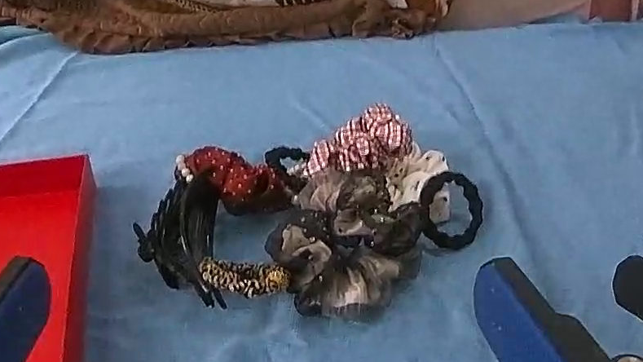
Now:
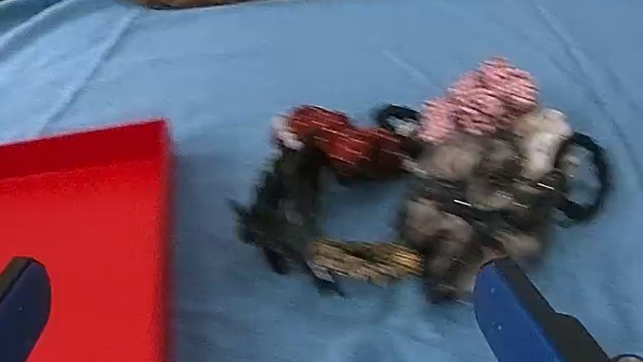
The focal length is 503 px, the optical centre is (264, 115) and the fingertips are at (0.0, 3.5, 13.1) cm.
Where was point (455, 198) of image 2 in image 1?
[323, 226]
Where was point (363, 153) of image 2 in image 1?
[248, 188]
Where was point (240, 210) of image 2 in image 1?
[142, 234]
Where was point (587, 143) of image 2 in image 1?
[461, 181]
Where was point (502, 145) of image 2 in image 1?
[366, 181]
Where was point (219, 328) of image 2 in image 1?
[121, 332]
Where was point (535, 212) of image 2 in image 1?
[391, 239]
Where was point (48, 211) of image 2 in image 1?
out of view
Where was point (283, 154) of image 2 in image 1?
[182, 187]
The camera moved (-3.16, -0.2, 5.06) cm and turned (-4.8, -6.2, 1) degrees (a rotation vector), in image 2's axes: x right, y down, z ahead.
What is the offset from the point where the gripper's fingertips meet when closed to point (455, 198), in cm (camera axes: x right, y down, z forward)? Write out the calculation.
Match in image 1: (323, 226)
Lens distortion: too large to triangulate
Depth by eye: about 24.2 cm
Right of the camera: about 9.8 cm
Down from the camera: about 4.2 cm
Offset = (right, down, depth) - fingertips = (9.8, 4.2, 24.2) - (0.0, 3.5, 13.1) = (9.8, 0.7, 11.1) cm
Between the fingers? no
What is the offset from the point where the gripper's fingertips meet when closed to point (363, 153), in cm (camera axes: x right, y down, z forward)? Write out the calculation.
Match in image 1: (248, 188)
Lens distortion: small
With the camera's turn undone = (248, 188) rotated by (4.8, 6.2, -1) degrees = (303, 145)
Parallax in x = 303 - 363 = -60 px
Pixels from centre = 303 - 264 = 39 px
Depth = (focal length * move right - pixels from centre * move ahead) / parallax = (503 * (-3.16) - 39 * 5.06) / (-60) = (-1589.48 - 197.34) / (-60) = -1786.82 / (-60) = 29.8 cm
Right of the camera = (x - centre x) * depth / focal length = (363 - 264) * 29.8 / 503 = 5.9 cm
Down from the camera = (y - centre y) * depth / focal length = (153 - 115) * 29.8 / 503 = 2.3 cm
Offset = (right, down, depth) - fingertips = (5.9, 2.3, 29.8) - (0.0, 3.5, 13.1) = (5.9, -1.2, 16.7) cm
Between the fingers? no
